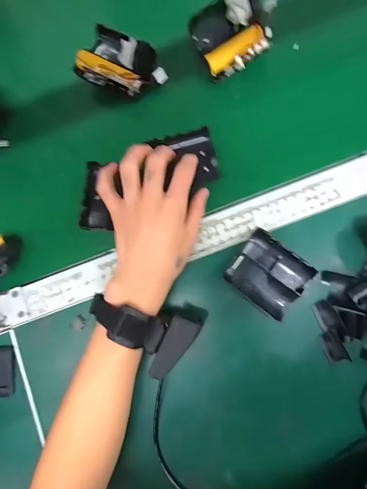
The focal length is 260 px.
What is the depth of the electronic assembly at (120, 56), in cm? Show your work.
Edges: (78, 50), (163, 84)
Actual span: about 10.9 cm
Span in pixels = sqrt((163 - 78)^2 + (84 - 50)^2) = 92 px
Distance from the camera = focal length * actual span / span in pixels = 260 * 10.9 / 92 = 30.8 cm
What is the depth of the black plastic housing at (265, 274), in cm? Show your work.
Edges: (241, 251), (299, 296)
Actual span: about 8.1 cm
Span in pixels = sqrt((299 - 241)^2 + (296 - 251)^2) = 73 px
Distance from the camera = focal length * actual span / span in pixels = 260 * 8.1 / 73 = 28.8 cm
